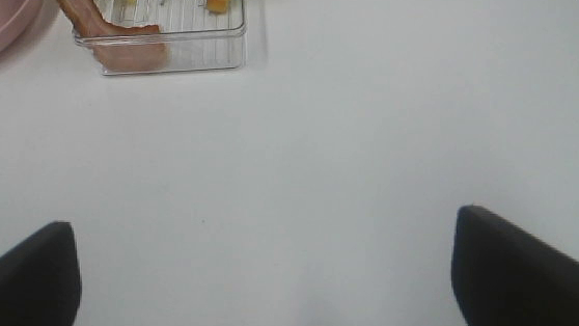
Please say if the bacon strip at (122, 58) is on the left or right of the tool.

Left

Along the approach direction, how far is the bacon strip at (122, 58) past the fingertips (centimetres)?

About 31.1 cm

